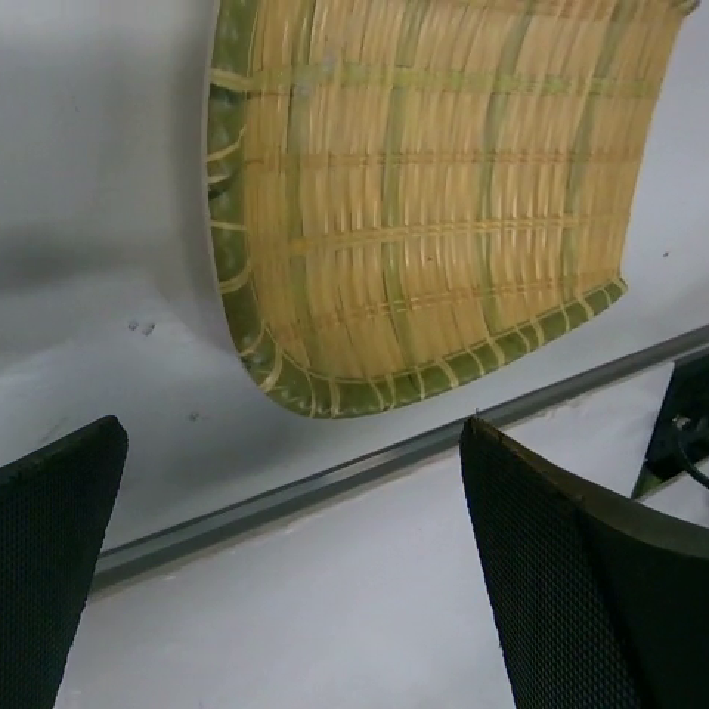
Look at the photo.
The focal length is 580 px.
Were the metal rail near (x=142, y=554) exchanged with an item placed at the very middle of the picture, in which direction, left or right, would the item be carried?
left
Going by the picture, should the metal rail near (x=142, y=554) be shifted right or left to make it less off-centre?
right
